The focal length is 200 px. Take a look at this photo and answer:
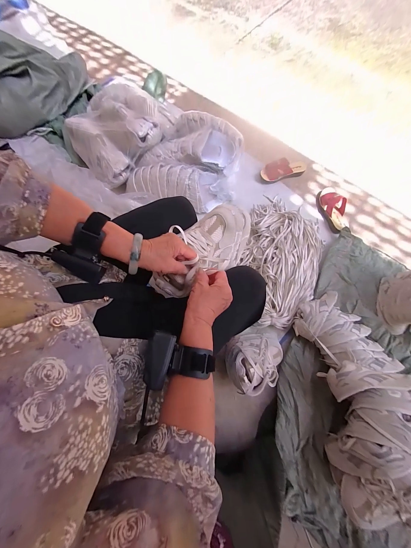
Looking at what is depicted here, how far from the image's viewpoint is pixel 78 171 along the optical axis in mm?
753

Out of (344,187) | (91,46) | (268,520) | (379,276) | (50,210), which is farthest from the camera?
(91,46)

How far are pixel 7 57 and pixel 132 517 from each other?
1.688 meters

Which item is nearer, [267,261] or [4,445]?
[4,445]

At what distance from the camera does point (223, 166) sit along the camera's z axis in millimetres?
831

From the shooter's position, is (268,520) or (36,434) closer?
(36,434)

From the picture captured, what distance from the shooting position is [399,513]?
0.486 meters

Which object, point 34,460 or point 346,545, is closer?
point 34,460

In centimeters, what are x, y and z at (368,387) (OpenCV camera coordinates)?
(42.4, 29.6, 52.4)

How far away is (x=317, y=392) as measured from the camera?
71.4cm

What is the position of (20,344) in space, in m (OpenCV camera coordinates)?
(-0.152, 0.058, 0.166)

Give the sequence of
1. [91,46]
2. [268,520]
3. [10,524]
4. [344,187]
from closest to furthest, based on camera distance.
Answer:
[10,524]
[268,520]
[344,187]
[91,46]

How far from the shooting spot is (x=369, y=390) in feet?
1.777

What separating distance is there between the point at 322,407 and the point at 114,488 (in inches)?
29.29

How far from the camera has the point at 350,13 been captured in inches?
58.26

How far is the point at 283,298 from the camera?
29.08 inches

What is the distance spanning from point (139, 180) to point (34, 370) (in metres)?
0.802

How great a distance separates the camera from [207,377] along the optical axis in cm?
26.1

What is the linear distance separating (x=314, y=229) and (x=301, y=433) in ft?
2.420

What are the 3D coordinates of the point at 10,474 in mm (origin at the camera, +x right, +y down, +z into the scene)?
(-123, 127, 128)

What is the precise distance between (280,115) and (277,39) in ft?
1.312

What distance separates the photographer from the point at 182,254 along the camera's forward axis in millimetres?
344

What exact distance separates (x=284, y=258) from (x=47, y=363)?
739mm
